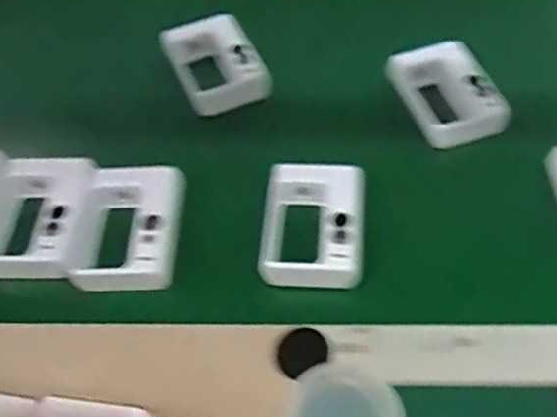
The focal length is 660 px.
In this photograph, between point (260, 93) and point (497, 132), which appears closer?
point (497, 132)

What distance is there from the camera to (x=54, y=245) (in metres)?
0.49

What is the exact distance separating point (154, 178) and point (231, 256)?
0.16 m

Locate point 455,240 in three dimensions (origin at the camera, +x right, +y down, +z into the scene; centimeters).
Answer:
(15.4, 2.8, 56.5)

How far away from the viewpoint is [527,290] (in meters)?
0.58

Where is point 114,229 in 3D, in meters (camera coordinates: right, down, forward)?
(-0.126, 0.017, 0.524)

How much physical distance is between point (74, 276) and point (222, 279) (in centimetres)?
19.7

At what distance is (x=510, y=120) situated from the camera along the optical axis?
1.772 feet

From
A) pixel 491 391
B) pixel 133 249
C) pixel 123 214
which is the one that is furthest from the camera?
pixel 123 214

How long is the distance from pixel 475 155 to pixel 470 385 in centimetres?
21.1

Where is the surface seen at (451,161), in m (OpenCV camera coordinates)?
(0.144, -0.039, 0.540)

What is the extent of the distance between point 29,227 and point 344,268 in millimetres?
252

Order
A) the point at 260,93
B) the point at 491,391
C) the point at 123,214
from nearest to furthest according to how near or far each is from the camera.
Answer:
the point at 491,391, the point at 123,214, the point at 260,93

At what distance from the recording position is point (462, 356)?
0.42 metres

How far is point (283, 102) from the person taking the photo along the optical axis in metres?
0.61

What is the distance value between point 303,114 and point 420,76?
0.374ft

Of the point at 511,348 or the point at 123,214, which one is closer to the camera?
the point at 511,348

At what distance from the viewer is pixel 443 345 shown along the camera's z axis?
0.42 m

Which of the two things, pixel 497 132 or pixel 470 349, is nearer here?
pixel 470 349

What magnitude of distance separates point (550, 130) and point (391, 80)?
0.472 feet

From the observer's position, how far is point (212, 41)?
62.9 cm

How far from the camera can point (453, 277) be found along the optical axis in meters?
0.58

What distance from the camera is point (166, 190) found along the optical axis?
0.51m
